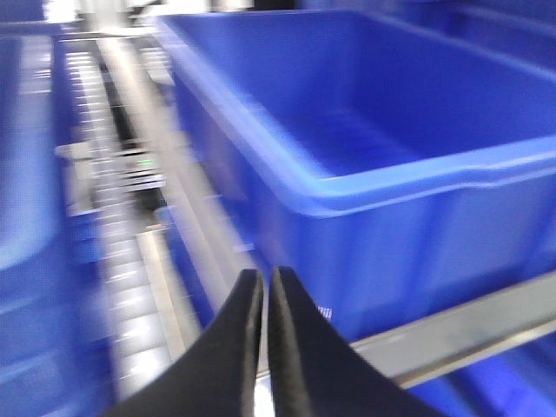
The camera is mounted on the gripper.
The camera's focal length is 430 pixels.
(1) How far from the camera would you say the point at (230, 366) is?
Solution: 71mm
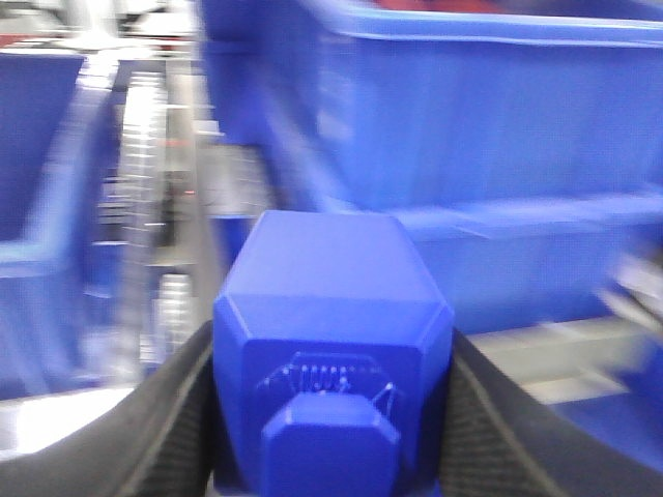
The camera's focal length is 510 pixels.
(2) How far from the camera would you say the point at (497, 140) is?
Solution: 433mm
